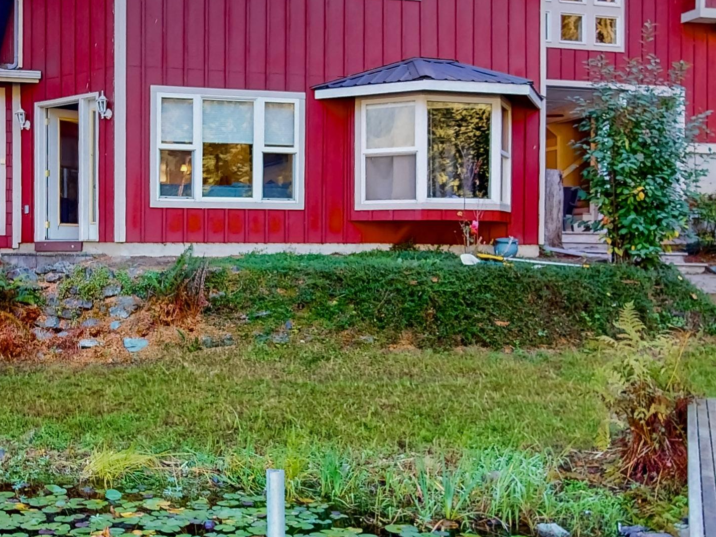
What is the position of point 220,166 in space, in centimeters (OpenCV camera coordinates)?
(-186, -134, 1081)

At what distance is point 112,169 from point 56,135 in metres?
2.08

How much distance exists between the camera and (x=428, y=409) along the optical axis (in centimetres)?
602

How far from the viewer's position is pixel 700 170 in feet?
33.4

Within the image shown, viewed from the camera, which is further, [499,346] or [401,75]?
[401,75]

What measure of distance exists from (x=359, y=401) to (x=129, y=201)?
539 centimetres

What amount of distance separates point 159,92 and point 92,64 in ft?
3.85

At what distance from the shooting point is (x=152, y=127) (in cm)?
1039

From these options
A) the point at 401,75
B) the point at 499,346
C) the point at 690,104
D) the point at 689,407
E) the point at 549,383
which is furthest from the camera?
the point at 690,104

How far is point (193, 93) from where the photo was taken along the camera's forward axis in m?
10.6

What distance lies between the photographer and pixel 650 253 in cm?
972

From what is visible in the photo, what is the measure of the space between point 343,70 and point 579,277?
14.0ft

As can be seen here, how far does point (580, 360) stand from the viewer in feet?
26.0

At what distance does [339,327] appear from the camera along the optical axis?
822cm

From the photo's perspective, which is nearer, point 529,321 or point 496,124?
point 529,321

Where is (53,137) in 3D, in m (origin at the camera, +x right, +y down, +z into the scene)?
(-4.57, -1.95, 11.84)

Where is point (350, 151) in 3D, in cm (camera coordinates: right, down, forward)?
(-19, -156, 1134)

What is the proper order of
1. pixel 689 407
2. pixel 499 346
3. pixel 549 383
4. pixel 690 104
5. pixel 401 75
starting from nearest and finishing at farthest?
pixel 689 407, pixel 549 383, pixel 499 346, pixel 401 75, pixel 690 104

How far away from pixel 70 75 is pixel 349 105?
3878mm

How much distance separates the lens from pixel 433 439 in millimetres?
5334

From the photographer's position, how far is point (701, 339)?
8.79m

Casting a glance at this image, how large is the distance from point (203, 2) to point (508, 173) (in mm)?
4548

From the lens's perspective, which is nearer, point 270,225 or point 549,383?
point 549,383
